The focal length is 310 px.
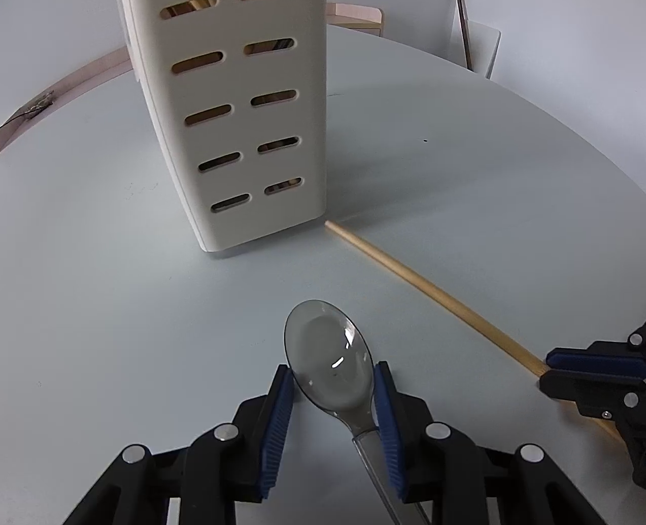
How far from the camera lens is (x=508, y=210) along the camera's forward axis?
0.616 ft

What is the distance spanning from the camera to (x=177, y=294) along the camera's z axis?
0.145 metres

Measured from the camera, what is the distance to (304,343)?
125 mm

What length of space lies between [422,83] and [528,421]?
0.413 metres

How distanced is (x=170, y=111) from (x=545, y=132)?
40.9 cm

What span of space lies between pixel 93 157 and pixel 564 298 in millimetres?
436

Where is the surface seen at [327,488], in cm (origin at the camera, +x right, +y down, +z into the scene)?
(0.1, 7.9, 8.9)

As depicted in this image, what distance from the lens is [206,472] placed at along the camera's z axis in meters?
0.057

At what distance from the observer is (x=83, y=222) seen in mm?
191

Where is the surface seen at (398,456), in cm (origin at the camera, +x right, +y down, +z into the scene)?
(1.9, 4.8, 6.6)

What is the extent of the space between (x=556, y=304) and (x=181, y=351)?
0.194 m

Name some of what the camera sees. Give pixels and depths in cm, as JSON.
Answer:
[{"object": "round white table", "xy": [493, 203], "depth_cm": 19.1}, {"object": "metal spoon", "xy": [328, 360], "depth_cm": 12.0}, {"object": "holder", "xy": [239, 111], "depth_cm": 11.5}]

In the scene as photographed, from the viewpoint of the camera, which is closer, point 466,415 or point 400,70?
point 466,415

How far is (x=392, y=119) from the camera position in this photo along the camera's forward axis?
0.887 feet

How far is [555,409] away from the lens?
0.331 feet

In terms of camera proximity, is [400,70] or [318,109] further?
[400,70]

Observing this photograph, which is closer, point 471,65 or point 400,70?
point 400,70

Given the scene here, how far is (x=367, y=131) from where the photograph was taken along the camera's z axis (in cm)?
25.1
